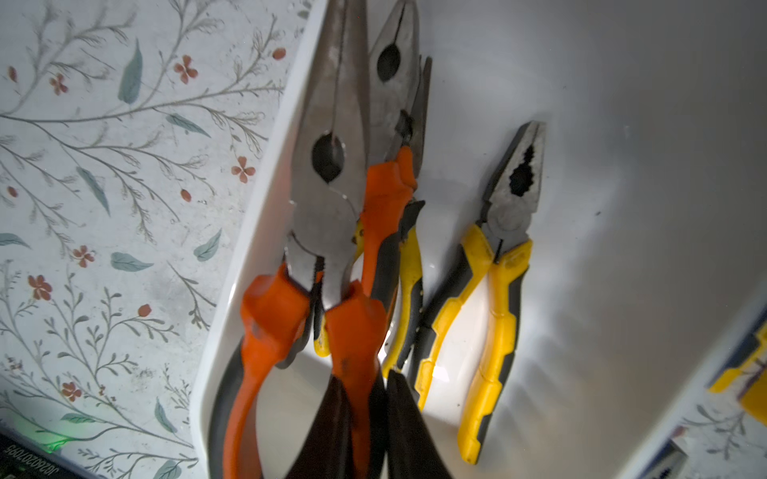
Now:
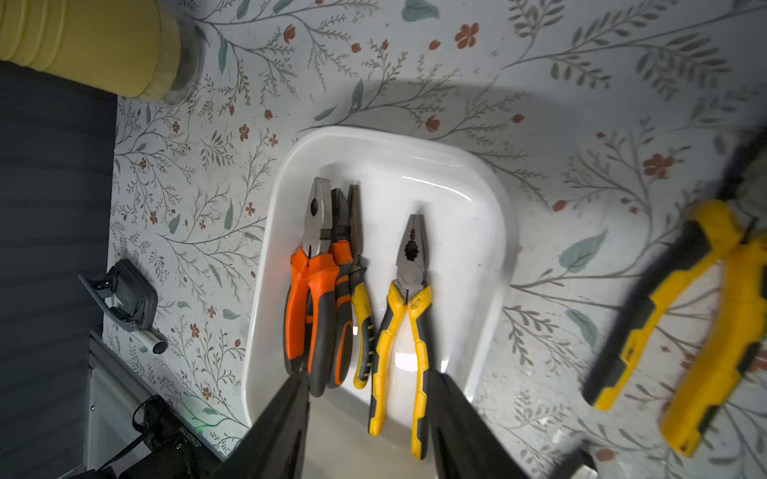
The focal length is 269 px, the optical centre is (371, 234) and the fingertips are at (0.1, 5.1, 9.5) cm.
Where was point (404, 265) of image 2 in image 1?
[504, 201]
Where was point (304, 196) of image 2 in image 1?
[365, 37]
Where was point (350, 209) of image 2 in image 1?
[424, 90]
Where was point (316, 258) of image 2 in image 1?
[378, 169]
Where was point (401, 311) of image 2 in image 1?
[485, 271]
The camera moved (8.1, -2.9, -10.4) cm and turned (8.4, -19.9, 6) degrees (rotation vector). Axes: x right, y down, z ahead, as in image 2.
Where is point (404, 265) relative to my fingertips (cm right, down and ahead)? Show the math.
Same point in image 1: (504, 201)
Lens distortion: small
With the camera's turn undone = (504, 201) rotated by (-8.4, 19.9, -6) degrees = (644, 214)
Disparity in x = 644 - 404 = 240 px
Pixels from centre = 644 - 371 = 273 px
Depth = (focal length * move right - pixels from centre * move ahead) / disparity = (269 * 8.1 - 273 * (-10.4)) / 240 = (2178.9 - (-2839.2)) / 240 = 5018.1 / 240 = 20.9 cm
Right of the camera ~ 2.5 cm
Down from the camera ~ 2.2 cm
Offset = (right, down, depth) - fingertips = (2.5, 2.2, 20.9) - (0.1, 5.1, 9.5) = (2.4, -2.9, 11.4) cm
Would the fingertips close on that exact spot? no
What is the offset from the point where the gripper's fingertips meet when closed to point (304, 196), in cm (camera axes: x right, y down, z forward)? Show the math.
Same point in image 1: (365, 37)
Lens distortion: small
With the camera's turn undone = (365, 37) rotated by (-8.4, 19.9, -6) degrees = (440, 83)
Disparity in x = 440 - 304 = 136 px
Pixels from centre = 440 - 371 = 69 px
Depth = (focal length * move right - pixels from centre * move ahead) / disparity = (269 * 8.1 - 69 * (-10.4)) / 136 = (2178.9 - (-717.6)) / 136 = 2896.5 / 136 = 21.3 cm
Right of the camera ~ -5.3 cm
Down from the camera ~ -2.8 cm
Offset = (right, down, depth) - fingertips = (-5.3, -2.8, 21.3) - (0.1, 5.1, 9.5) = (-5.4, -7.9, 11.8) cm
Would the fingertips close on that exact spot? no
